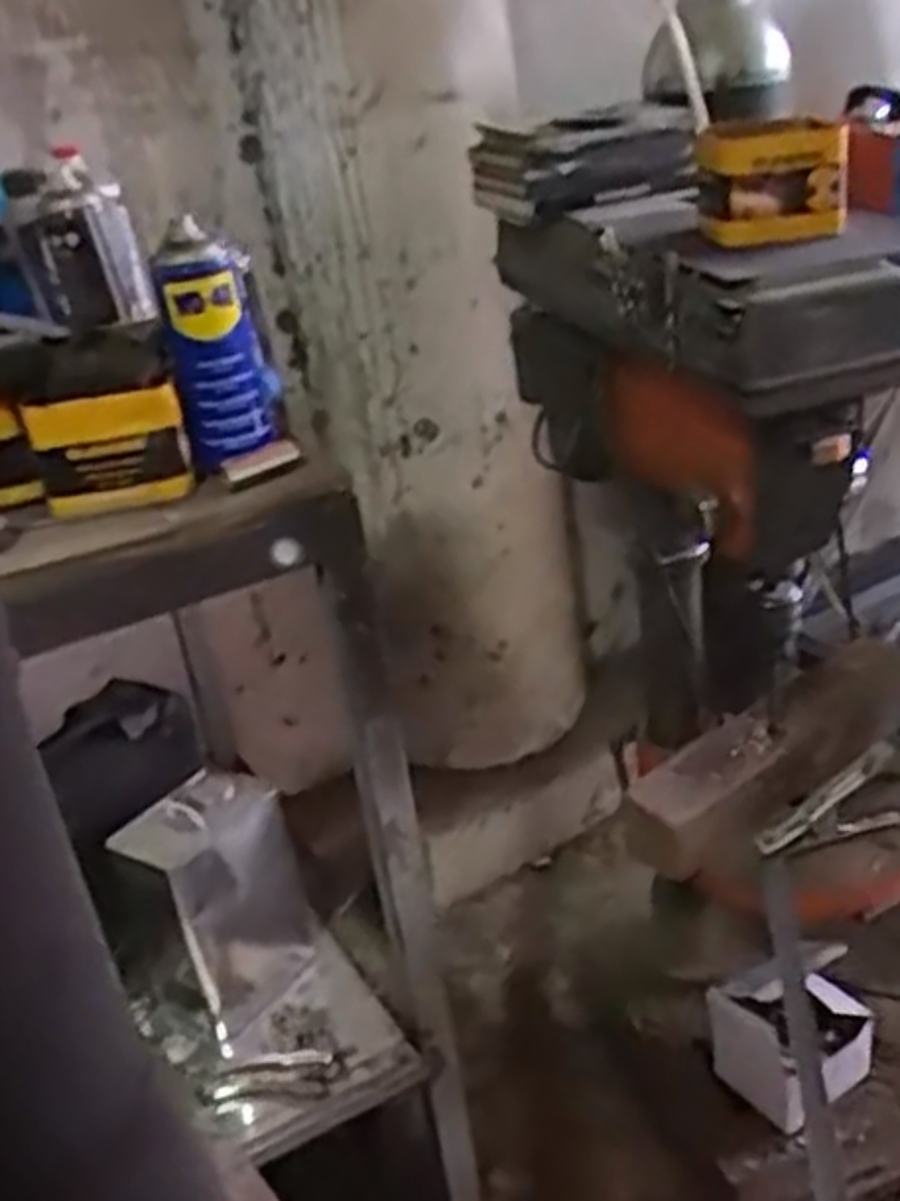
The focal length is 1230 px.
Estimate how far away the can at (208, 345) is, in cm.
98.6
